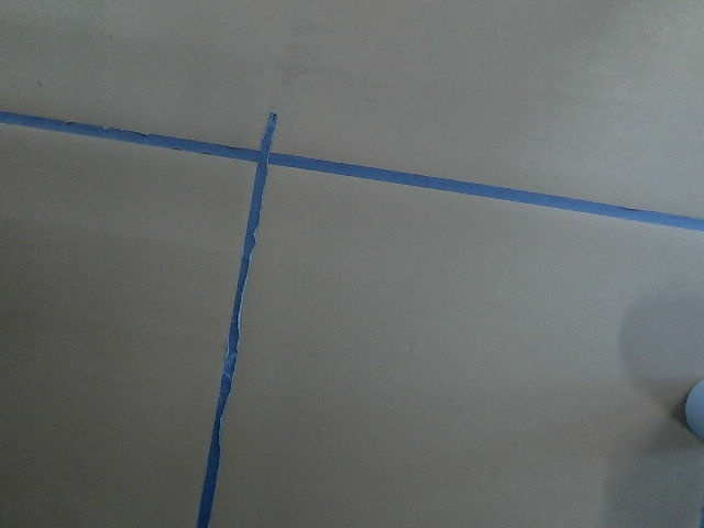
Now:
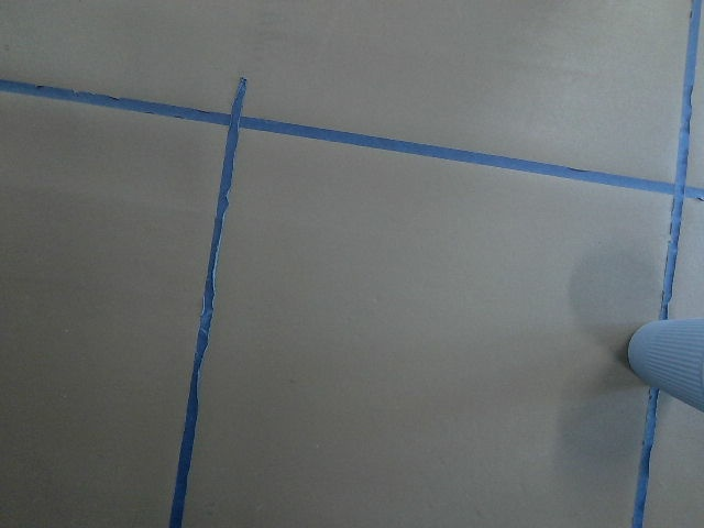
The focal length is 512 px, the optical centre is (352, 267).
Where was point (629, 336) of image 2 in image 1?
[687, 391]
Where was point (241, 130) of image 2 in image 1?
[270, 166]
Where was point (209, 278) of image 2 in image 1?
[234, 320]
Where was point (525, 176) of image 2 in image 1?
[571, 215]
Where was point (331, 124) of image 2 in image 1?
[363, 161]
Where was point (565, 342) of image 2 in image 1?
[615, 396]
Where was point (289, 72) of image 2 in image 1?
[321, 106]
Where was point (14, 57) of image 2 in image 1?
[46, 94]
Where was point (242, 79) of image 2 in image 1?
[272, 115]
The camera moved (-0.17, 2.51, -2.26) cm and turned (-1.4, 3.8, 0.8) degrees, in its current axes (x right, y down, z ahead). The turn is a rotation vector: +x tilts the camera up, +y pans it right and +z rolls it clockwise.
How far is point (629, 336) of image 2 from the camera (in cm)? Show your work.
In image 1: (687, 391)
Lens distortion: small
With the camera's turn undone = (687, 391) rotated by (1.4, -3.8, -0.8) degrees = (640, 369)
Disparity in y = 369 - 336 = 33 px
Pixels from centre = 369 - 267 = 102 px
Depth = (focal length × move down - pixels from centre × move ahead) / disparity = (512 × 2.51 - 102 × (-2.26)) / 33 = (1285.12 - (-230.52)) / 33 = 1515.64 / 33 = 45.9 cm
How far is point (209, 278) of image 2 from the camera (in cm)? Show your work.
In image 1: (234, 320)
Lens distortion: small
With the camera's turn undone = (234, 320) rotated by (1.4, -3.8, -0.8) degrees = (199, 310)
Disparity in y = 310 - 278 = 32 px
Pixels from centre = 310 - 267 = 43 px
Depth = (focal length × move down - pixels from centre × move ahead) / disparity = (512 × 2.51 - 43 × (-2.26)) / 32 = (1285.12 - (-97.18)) / 32 = 1382.3 / 32 = 43.2 cm
